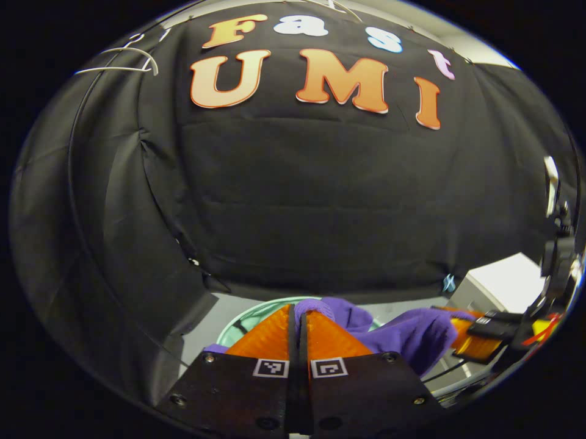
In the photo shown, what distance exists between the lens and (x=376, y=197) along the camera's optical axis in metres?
0.71

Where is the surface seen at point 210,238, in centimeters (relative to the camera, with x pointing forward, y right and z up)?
(86.0, -39.1, -10.2)

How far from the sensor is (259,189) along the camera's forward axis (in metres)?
0.74

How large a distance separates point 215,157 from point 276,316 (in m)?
0.72

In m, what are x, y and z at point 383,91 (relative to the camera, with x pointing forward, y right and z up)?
(0.525, 0.337, 0.551)

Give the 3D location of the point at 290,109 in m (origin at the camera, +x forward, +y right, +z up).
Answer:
(0.593, -0.010, 0.445)

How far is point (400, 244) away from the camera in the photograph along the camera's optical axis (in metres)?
0.75

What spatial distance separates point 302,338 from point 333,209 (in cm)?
68.9

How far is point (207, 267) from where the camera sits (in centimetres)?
92.0

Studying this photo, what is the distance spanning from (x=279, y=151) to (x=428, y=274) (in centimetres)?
94.1

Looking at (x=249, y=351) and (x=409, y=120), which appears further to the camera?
(x=409, y=120)

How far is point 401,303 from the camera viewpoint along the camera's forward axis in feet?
2.88

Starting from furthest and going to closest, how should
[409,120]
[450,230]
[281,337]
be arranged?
[450,230] > [409,120] > [281,337]

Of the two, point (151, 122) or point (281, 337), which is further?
point (151, 122)

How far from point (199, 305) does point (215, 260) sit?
0.986ft

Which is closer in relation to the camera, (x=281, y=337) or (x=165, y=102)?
(x=281, y=337)

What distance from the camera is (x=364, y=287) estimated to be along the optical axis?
0.90 m

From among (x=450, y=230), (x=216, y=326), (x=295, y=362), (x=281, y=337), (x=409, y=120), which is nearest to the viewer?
(x=295, y=362)

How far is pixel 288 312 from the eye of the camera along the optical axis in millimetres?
133

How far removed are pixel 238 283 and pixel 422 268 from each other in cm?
94.9

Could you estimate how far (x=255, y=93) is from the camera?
0.56m

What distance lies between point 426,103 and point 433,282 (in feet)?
3.22

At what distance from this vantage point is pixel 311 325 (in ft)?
0.38
